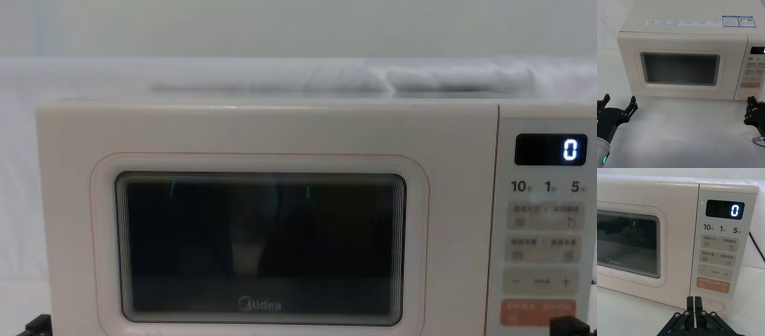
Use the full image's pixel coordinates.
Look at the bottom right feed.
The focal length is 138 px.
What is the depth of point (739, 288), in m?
0.393
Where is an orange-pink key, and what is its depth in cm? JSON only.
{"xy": [713, 284], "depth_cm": 24.2}
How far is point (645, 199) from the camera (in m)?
0.221
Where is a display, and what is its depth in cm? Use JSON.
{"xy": [725, 209], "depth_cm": 19.5}
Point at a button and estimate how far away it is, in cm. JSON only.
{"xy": [713, 304], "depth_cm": 25.7}
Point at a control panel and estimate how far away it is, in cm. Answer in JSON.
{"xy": [720, 256], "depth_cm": 22.1}
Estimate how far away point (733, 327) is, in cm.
27.2
